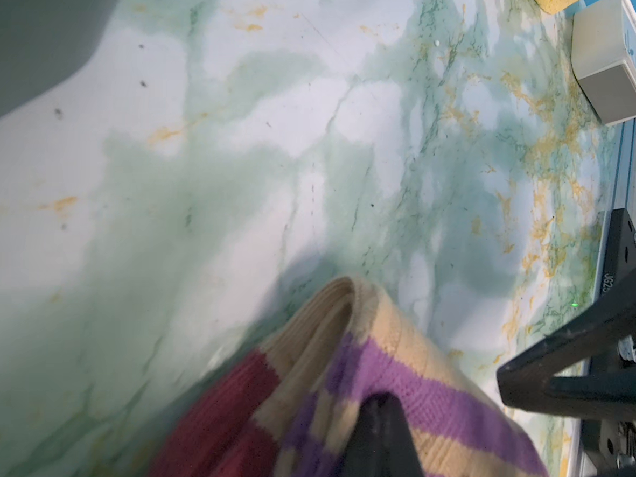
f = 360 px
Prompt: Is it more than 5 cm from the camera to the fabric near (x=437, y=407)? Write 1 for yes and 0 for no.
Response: 1

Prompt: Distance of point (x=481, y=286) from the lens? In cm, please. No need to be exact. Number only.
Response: 16

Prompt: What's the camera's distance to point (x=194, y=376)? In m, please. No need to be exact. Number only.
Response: 0.09

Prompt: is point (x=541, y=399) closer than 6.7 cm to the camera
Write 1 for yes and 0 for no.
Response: 0

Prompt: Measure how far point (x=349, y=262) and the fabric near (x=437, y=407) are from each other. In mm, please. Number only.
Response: 47

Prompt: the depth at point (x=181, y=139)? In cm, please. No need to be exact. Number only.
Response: 10

